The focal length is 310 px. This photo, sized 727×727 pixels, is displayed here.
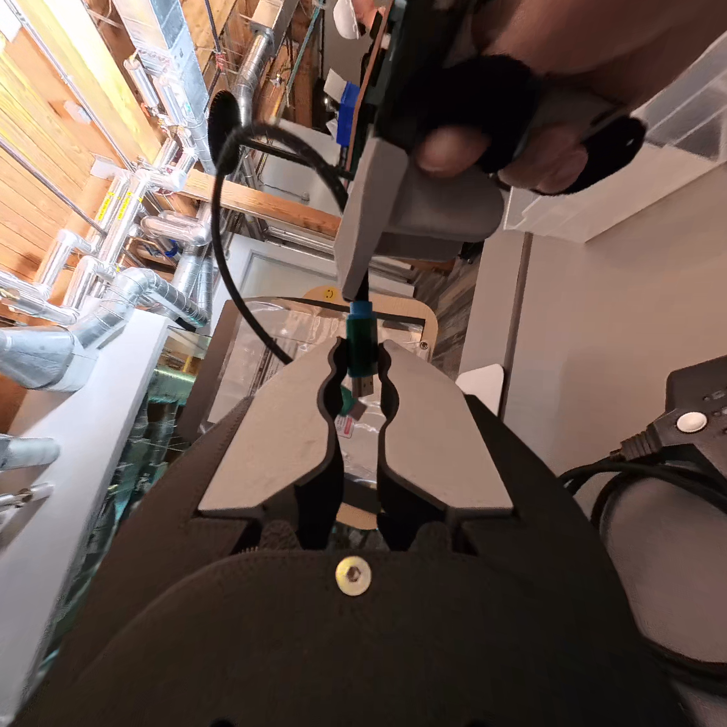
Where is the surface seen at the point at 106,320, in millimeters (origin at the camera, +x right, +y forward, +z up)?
(-1985, 2356, 335)

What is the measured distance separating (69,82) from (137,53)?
0.508 metres

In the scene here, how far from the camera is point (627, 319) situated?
0.965 feet

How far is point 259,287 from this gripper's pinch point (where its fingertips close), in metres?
4.415

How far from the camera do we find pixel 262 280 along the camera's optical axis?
4.220 m

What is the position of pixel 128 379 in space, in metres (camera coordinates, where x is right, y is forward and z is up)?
(-1.925, 2.499, -0.135)

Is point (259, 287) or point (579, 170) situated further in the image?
point (259, 287)

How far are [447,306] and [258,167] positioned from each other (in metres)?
3.975

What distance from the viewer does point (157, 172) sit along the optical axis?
2.549m

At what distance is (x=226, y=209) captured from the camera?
128.21 inches

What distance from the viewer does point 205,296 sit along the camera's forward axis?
348.0 cm

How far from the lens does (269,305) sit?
1.674ft

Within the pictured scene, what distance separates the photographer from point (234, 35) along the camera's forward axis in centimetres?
376.4

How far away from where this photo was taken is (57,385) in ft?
7.249

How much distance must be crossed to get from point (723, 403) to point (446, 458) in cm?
22.8

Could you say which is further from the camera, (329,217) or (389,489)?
(329,217)

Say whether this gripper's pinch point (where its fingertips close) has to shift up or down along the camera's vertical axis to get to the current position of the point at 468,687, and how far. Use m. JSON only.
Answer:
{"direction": "down", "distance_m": 0.051}

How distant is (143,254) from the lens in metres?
3.529

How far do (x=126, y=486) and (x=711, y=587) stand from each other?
13.792ft

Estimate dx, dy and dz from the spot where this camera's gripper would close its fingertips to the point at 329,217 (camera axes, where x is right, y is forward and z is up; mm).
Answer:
(-336, 2853, 1425)

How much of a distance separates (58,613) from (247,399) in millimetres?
3611

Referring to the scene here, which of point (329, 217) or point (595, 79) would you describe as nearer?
point (595, 79)

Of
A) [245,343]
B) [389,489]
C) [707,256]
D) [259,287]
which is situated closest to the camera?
[389,489]

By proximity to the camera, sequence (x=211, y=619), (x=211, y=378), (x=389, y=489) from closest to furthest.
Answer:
(x=211, y=619) < (x=389, y=489) < (x=211, y=378)

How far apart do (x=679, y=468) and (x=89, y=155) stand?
13.277 ft

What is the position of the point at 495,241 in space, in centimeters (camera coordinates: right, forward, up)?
(27.5, 63.8, 25.6)

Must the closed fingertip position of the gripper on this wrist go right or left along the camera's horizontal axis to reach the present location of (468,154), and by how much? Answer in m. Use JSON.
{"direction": "right", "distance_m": 0.037}
